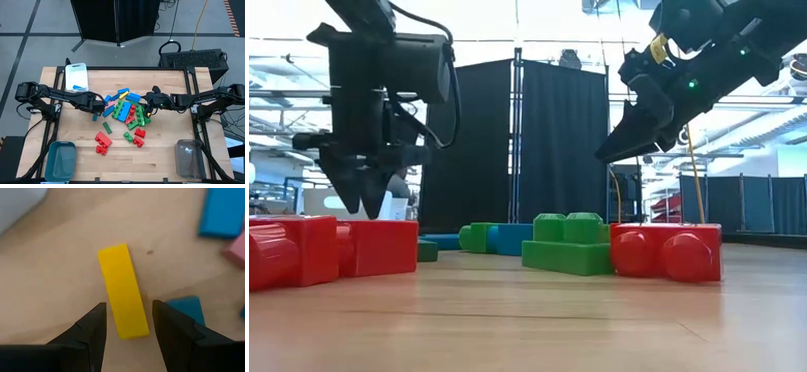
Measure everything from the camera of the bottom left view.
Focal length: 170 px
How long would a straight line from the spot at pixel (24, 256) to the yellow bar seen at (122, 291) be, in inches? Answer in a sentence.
The distance of the spot at pixel (24, 256) from the yellow bar seen at (122, 291) is about 4.2 inches.
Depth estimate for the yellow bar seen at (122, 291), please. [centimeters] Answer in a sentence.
Relative to the camera, the yellow bar seen at (122, 291) sits at a depth of 13.5 centimeters.
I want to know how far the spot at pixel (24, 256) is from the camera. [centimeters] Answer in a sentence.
The spot at pixel (24, 256) is at a depth of 15.8 centimeters.
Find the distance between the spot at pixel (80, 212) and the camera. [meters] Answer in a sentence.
Looking through the camera, the spot at pixel (80, 212) is about 0.150 meters away.
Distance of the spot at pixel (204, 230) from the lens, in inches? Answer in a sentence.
The distance between the lens and the spot at pixel (204, 230) is 5.0 inches.
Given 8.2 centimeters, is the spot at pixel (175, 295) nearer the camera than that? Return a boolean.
False
